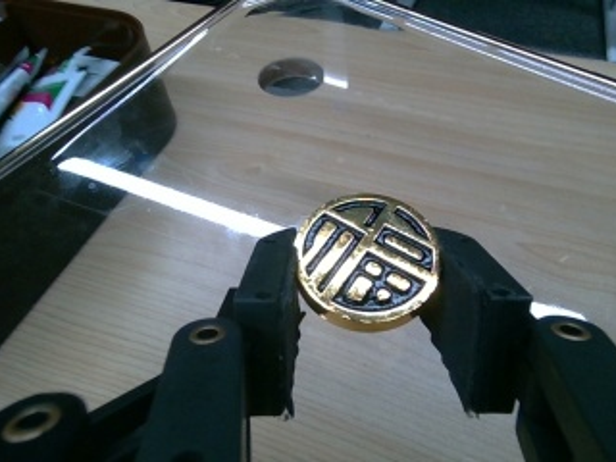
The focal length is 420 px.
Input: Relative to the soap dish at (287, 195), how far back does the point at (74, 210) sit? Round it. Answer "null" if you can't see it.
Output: null
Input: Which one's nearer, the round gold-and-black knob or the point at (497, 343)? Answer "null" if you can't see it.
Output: the point at (497, 343)
